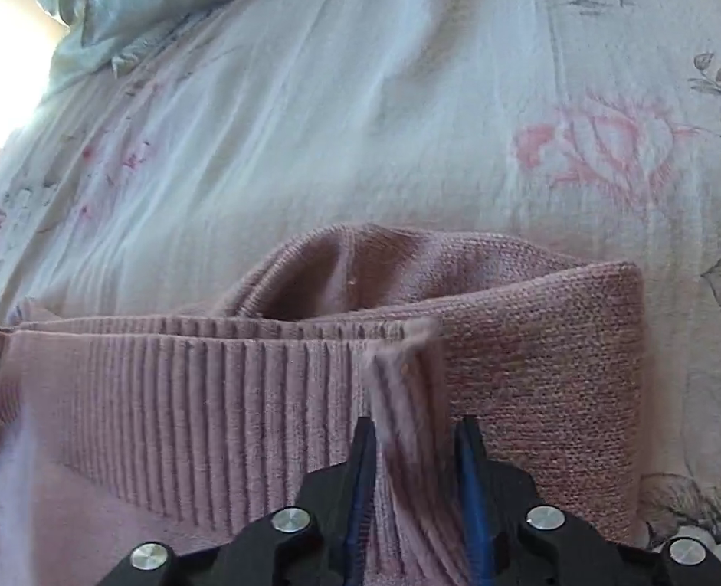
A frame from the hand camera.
| straight-line distance the floral bedspread near x=566, y=17 to the spot at pixel x=372, y=324 | 0.22m |
| depth to the floral bedspread near x=566, y=17 | 0.22m |
| the spot at pixel x=159, y=535 distance from lens | 0.17m |
| far object the spot at pixel x=372, y=324 vs the spot at pixel x=26, y=273 | the spot at pixel x=26, y=273 |
| the spot at pixel x=620, y=516 depth value | 0.11m |
| distance from camera to the spot at pixel x=641, y=338 | 0.12m |
